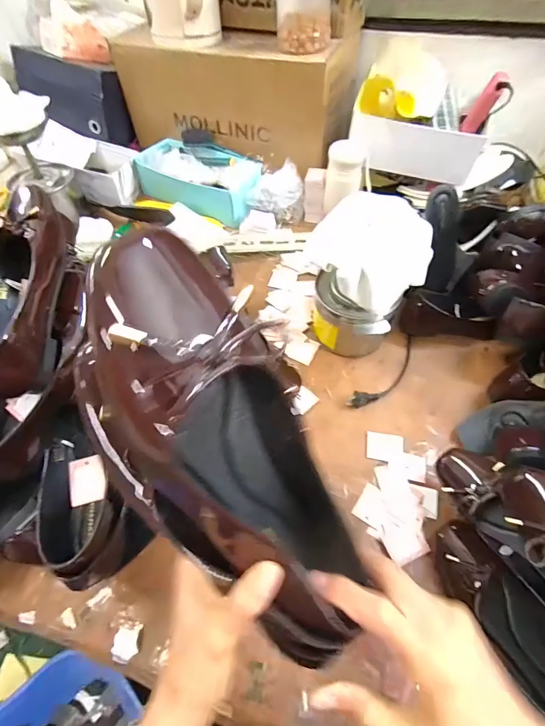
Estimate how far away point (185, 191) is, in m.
0.830
